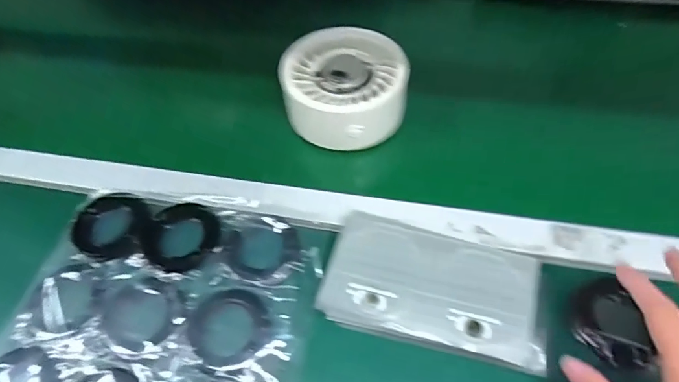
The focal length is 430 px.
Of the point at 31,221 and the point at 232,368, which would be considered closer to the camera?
the point at 232,368

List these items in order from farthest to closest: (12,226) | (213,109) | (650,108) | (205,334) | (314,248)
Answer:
(213,109) > (650,108) > (12,226) > (314,248) > (205,334)

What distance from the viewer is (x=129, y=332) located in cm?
39.5

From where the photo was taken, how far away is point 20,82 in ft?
2.440

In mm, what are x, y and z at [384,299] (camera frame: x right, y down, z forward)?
(39, 94, 374)

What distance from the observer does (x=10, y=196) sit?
1.826ft

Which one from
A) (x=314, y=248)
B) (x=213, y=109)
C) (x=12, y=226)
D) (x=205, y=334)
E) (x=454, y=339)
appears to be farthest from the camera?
(x=213, y=109)

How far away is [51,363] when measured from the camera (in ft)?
1.254

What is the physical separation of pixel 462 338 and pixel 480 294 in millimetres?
42

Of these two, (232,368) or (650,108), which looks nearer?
(232,368)

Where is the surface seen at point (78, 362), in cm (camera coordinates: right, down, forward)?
(-23.0, 15.0, 38.0)

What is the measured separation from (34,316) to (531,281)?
1.506ft

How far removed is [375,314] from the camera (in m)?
0.371

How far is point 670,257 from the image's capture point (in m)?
0.326

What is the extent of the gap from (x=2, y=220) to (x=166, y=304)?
312 millimetres

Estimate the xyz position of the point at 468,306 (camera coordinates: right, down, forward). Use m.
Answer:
(0.109, 0.098, 0.365)

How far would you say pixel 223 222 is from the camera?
44.7cm

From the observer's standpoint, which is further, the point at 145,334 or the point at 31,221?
the point at 31,221

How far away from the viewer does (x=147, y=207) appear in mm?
458

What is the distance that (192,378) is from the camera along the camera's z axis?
1.203 ft

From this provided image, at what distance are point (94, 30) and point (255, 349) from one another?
3.404ft

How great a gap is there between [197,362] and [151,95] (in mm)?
695

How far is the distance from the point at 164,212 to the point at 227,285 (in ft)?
0.348
